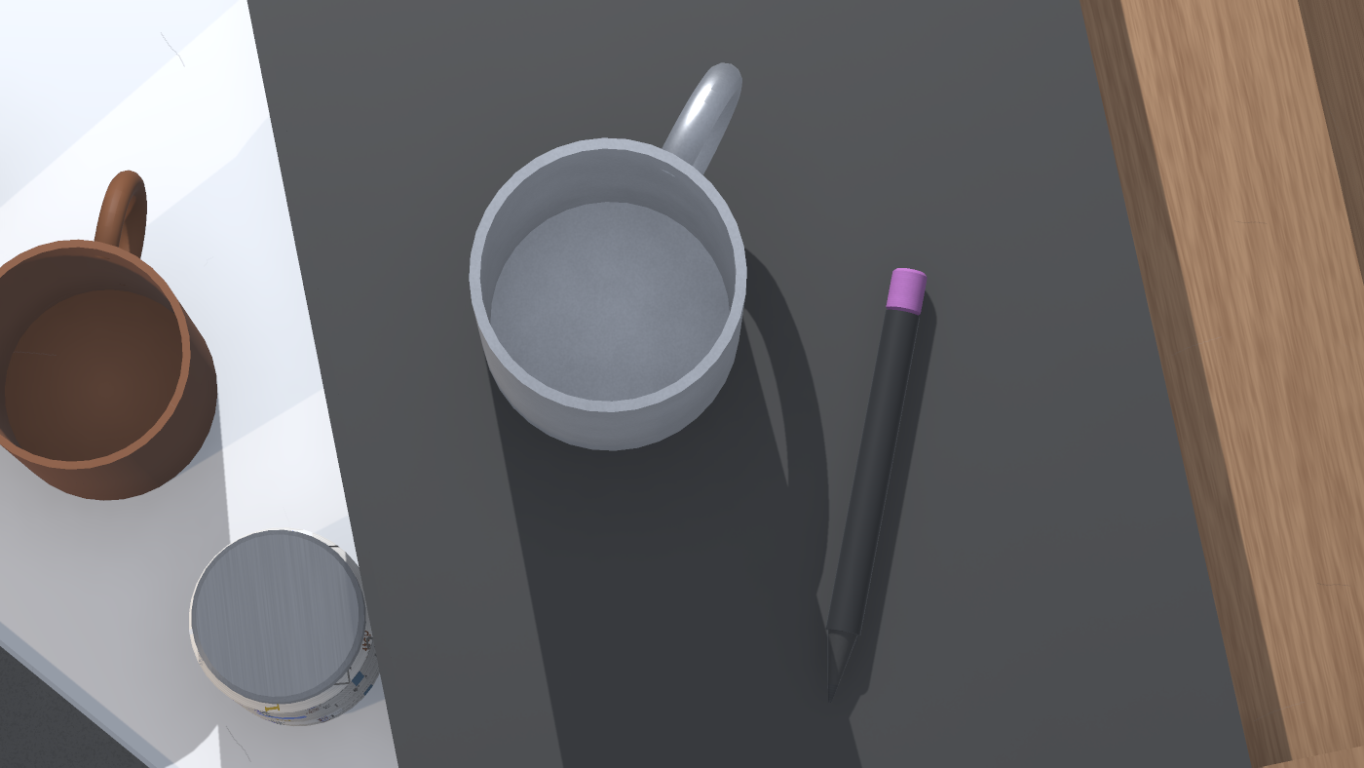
From the viewpoint of this photo, the jar seen at 284,627 is 164 cm away.
The distance separating the spot at 1035,249 and the spot at 572,416 is roughly 16 cm.
Comparing the spot at 24,671 and the spot at 524,694, the smaller distance from the camera belongs to the spot at 524,694.
Between the jar seen at 284,627 and the mug seen at 615,281, the distance is 41 cm.
The camera depth at the mug seen at 615,281 is 127 cm.
The Euclidean distance from the spot at 381,152 to the spot at 24,671 measures 147 cm.
The distance of the spot at 524,694 from the spot at 886,601 is about 11 cm.
